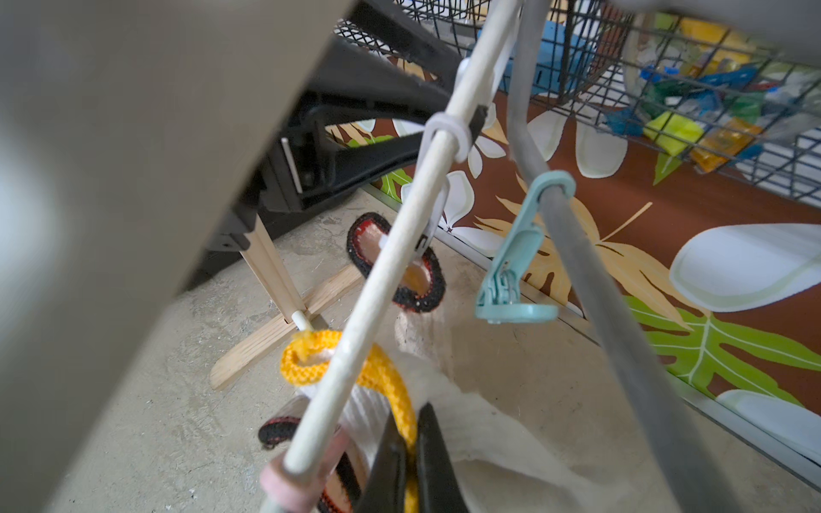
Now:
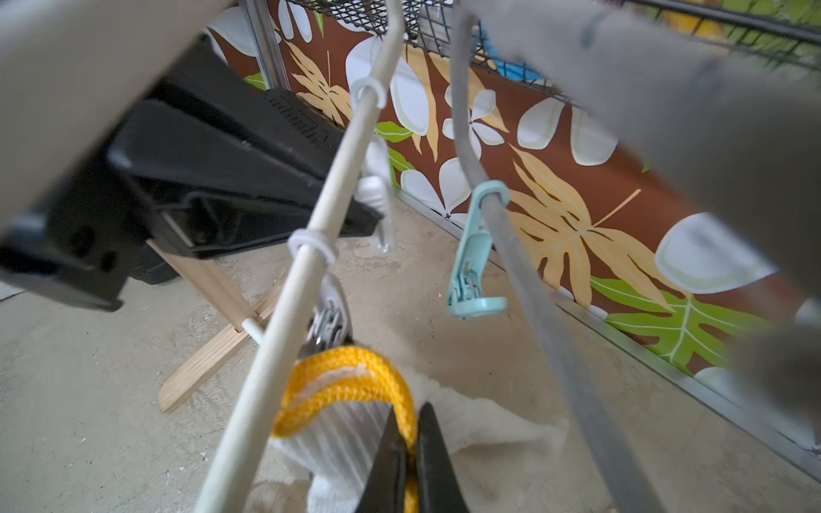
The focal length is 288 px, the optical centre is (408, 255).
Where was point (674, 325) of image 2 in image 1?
[692, 344]
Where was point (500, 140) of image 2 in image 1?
[502, 152]
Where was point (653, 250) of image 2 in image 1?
[667, 266]
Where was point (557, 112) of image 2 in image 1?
[560, 124]
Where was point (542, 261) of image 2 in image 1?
[549, 277]
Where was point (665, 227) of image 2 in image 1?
[679, 241]
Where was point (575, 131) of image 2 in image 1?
[580, 143]
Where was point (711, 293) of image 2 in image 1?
[732, 311]
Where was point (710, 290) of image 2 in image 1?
[730, 308]
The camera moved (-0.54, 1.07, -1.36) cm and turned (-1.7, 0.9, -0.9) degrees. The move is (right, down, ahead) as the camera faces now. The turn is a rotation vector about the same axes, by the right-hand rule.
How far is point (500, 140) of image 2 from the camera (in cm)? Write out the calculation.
In image 1: (502, 152)
Lens distortion: small
Without the rotation = (502, 152) rotated by (1.7, -0.9, 0.9) degrees = (500, 144)
Shift in y = 144 - 140 = 4 px, too small to triangulate
Estimated depth ≈ 36.5 cm
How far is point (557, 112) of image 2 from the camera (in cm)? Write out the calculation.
In image 1: (560, 124)
Lens distortion: small, but non-square pixels can throw off triangulation
Estimated depth ≈ 30.2 cm
